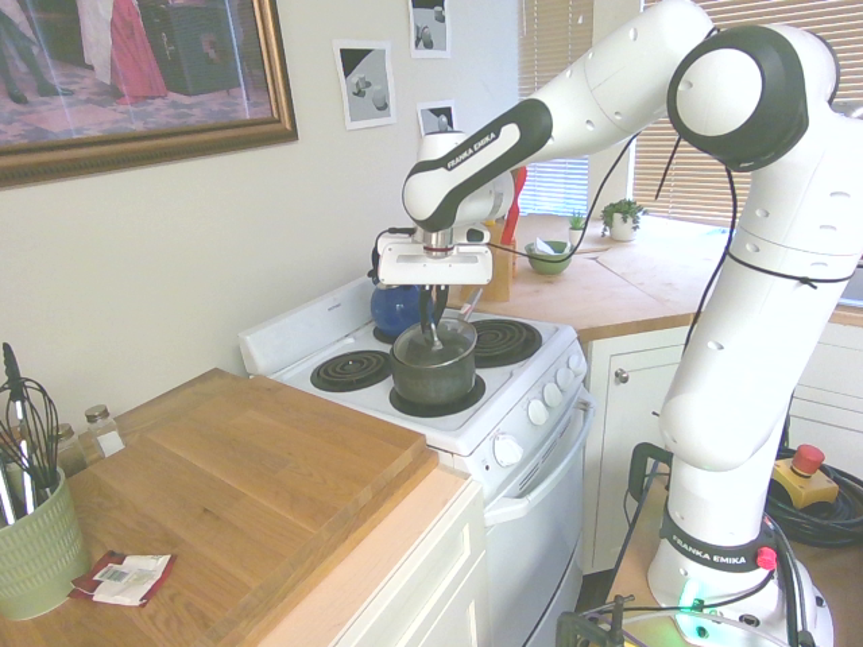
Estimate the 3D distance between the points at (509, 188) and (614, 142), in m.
0.192
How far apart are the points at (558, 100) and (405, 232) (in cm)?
36.4
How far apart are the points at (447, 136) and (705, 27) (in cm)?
38.5
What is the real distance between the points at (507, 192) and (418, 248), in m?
0.187
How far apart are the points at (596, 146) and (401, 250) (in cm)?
37.4
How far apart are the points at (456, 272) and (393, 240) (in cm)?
12.3
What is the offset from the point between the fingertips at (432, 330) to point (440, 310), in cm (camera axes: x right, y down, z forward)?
1.5, -3.7, -2.7
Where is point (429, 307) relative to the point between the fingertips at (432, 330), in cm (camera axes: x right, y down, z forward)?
-0.5, -4.1, -3.2
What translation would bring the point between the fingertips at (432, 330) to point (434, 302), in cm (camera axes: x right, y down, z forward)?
0.5, -5.1, -2.1
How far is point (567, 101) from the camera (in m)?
0.620
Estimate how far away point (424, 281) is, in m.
0.944
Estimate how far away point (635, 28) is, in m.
0.558
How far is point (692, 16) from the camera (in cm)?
53.4
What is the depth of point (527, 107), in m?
0.632
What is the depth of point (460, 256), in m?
0.938
